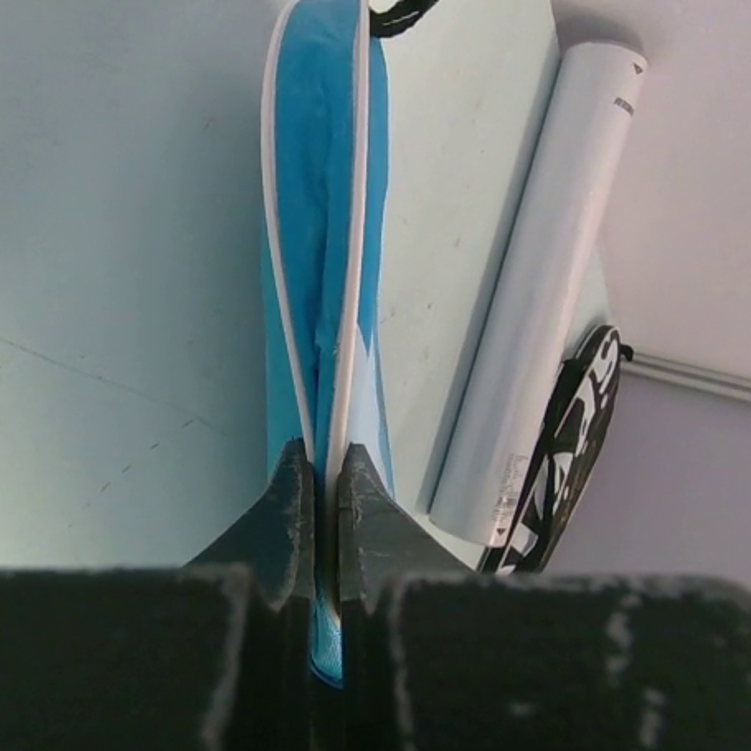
To look directly at the white shuttle tube, should a person facing the camera head-on turn left or right? Format: JSON

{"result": "left"}

Want the white shuttle tube closer to the image centre? Push it from which side, right or left? Format: JSON

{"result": "right"}

